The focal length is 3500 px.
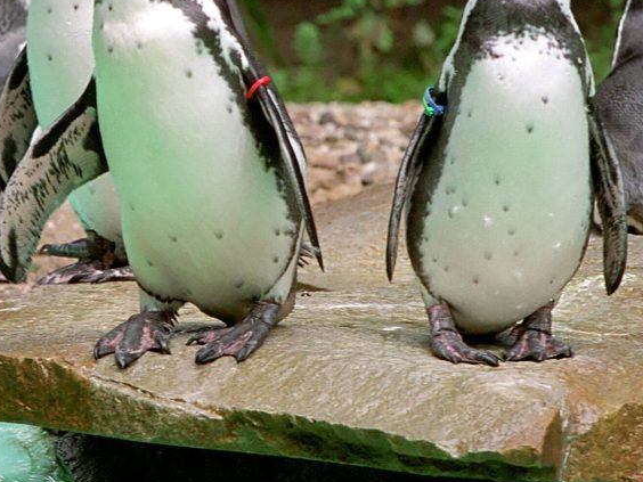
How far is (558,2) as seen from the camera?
19.2 ft

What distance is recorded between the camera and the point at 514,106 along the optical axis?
576 centimetres

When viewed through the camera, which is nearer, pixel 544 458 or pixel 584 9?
pixel 544 458

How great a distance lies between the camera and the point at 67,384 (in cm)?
598

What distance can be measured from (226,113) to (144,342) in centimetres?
45

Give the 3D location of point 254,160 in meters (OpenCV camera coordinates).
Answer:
(-0.12, -0.14, 6.07)

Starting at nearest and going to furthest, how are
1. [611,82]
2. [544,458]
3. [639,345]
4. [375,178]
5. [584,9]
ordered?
[544,458] < [639,345] < [611,82] < [375,178] < [584,9]

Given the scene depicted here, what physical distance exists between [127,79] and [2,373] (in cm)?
58

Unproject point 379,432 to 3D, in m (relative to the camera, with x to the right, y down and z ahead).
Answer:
(0.09, 0.29, 5.38)

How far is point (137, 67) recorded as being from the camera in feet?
19.4

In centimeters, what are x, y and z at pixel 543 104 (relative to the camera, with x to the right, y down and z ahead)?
(36, -23, 577)

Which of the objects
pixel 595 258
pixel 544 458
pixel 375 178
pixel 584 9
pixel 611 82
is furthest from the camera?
pixel 584 9

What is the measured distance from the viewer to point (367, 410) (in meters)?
5.47

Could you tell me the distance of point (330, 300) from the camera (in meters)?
7.06

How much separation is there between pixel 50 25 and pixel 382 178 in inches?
176

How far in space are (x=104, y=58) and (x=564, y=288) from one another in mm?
1563

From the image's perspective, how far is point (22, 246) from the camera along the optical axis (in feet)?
22.1

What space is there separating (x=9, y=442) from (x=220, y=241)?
1544 mm

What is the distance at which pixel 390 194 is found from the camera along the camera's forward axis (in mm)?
9559

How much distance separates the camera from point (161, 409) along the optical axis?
227 inches

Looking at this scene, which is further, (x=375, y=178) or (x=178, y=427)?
(x=375, y=178)

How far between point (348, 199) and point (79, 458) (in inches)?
110

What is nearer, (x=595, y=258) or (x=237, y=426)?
(x=237, y=426)
